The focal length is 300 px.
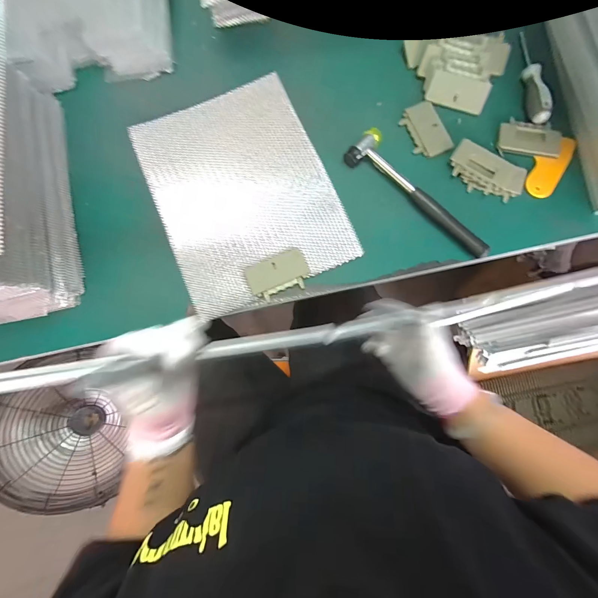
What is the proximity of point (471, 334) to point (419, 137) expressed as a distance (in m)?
0.393

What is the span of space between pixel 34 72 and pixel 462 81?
0.640 metres

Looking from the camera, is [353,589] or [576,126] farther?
[576,126]

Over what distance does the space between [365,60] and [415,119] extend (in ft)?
0.456

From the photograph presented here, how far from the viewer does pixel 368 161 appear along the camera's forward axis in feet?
1.456

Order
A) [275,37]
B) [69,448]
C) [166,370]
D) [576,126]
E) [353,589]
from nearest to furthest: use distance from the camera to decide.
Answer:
[166,370] < [353,589] < [576,126] < [275,37] < [69,448]

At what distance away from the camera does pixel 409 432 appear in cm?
36.8

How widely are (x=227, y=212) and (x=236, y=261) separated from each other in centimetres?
7.7

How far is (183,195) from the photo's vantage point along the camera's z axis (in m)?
0.439

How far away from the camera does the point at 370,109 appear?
46.7cm

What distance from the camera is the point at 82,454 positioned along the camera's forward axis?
2.678 feet

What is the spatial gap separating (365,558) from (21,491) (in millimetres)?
882

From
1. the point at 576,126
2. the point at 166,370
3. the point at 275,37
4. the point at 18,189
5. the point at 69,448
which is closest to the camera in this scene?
the point at 166,370

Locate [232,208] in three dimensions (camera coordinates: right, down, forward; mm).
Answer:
(-99, -135, 441)

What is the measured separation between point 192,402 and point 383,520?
0.263m

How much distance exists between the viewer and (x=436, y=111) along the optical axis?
0.451m

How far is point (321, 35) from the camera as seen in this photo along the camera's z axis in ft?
1.611

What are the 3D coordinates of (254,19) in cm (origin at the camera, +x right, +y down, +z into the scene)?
(-7.2, -45.0, 47.7)

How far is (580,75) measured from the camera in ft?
1.274

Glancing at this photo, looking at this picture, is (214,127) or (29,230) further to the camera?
(214,127)

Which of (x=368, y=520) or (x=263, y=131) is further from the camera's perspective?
(x=263, y=131)

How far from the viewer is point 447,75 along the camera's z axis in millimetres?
435

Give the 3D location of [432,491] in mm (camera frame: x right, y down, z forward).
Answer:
(147, 212, 325)
